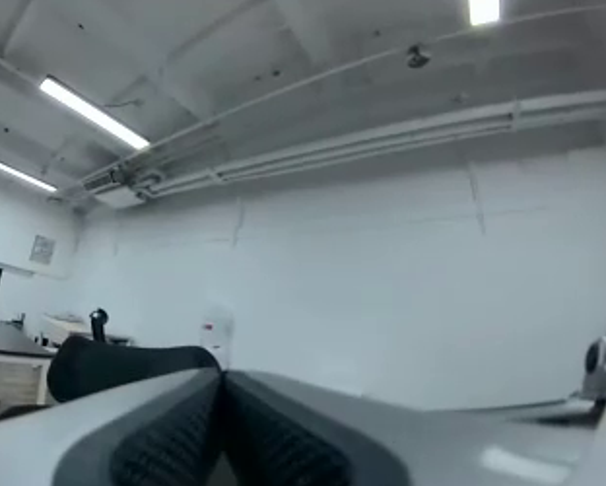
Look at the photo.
Taking depth into account, what's the distance between the wall sign at (39, 247) and point (276, 6)?
(A) 3513 centimeters
(B) 559 centimeters
(C) 1903 centimeters
(D) 1031 centimeters
(B)
Need depth of the wall sign at (39, 247) from the camera.
(A) 405 centimeters
(B) 766 centimeters
(A)
Point (311, 234) from point (45, 172), distance?
(A) 449 centimeters
(B) 287 centimeters
(C) 184 centimeters
(A)
Let me know whether point (319, 370) is farther from the camera than 120 centimeters.
(A) Yes
(B) No
(A)
quick q: point (265, 205) farther from cam than point (276, 6)?
(A) Yes
(B) No
(A)
How far away does point (311, 234) sit from the point where this was shot?
(A) 175 centimeters
(B) 308 centimeters
(B)
distance from point (319, 370) to point (265, 205)?
(A) 43 centimeters
(B) 90 centimeters
(C) 188 centimeters
(C)
